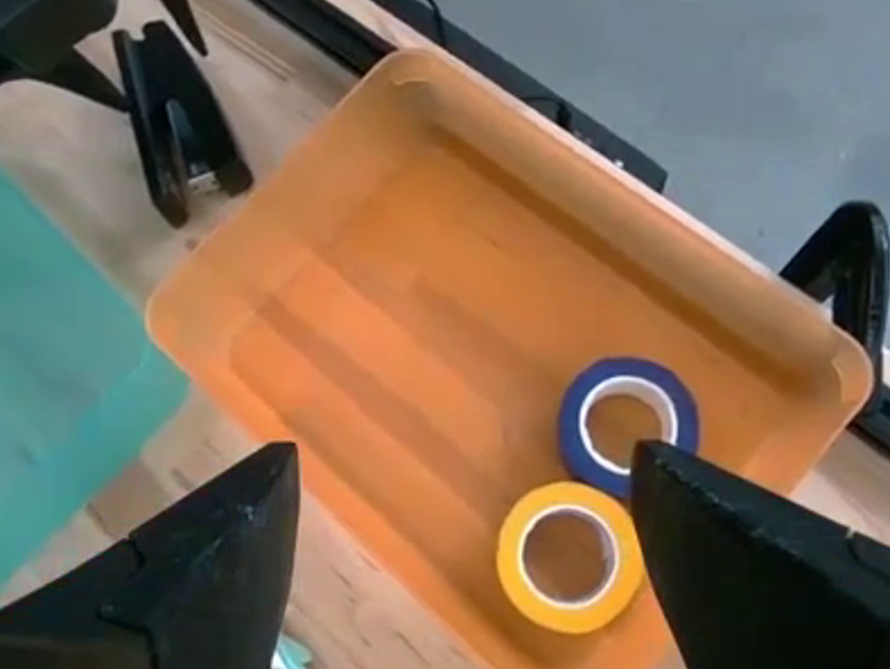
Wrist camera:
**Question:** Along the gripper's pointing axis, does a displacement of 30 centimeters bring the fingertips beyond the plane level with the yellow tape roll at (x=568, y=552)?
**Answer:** Yes.

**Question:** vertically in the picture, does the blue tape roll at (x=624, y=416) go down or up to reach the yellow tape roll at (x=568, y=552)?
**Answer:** down

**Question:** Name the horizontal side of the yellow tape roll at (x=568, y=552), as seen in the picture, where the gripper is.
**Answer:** left

